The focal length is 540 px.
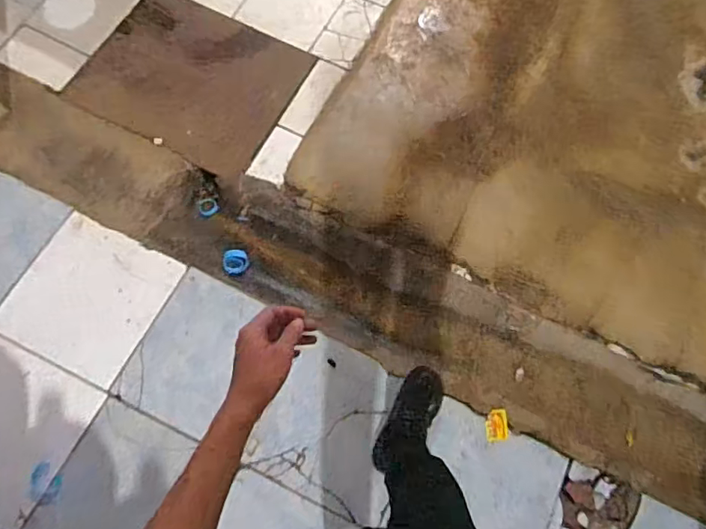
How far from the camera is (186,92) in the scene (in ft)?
6.05

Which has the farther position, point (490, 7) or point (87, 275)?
point (490, 7)

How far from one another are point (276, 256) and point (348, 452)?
623 millimetres

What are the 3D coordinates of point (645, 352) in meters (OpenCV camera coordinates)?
(0.881, 0.266, 1.573)

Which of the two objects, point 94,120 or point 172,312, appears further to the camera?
point 94,120

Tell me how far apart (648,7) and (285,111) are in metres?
1.39

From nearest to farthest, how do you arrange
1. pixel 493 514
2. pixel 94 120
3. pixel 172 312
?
pixel 493 514 < pixel 172 312 < pixel 94 120

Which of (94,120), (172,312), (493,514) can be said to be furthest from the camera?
(94,120)

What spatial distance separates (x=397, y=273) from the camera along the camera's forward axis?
1.66m

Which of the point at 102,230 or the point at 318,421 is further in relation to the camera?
the point at 102,230

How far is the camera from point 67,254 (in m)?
1.65

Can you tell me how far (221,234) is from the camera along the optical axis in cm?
172.3

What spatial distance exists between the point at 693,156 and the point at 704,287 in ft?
1.48

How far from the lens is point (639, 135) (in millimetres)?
1759

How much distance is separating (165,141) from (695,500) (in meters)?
1.86

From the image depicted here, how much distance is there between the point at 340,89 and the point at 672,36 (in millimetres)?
1210

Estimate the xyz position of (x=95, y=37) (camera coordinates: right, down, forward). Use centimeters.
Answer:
(-87.1, -77.1, 191.4)

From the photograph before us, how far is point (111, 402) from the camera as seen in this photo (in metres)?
1.52

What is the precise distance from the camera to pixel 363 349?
5.230 feet

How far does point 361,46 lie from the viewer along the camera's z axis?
1881mm

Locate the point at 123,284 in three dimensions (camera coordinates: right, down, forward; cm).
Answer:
(-66.2, 5.9, 162.7)

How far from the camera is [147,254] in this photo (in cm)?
166.4

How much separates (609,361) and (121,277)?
1.46 meters
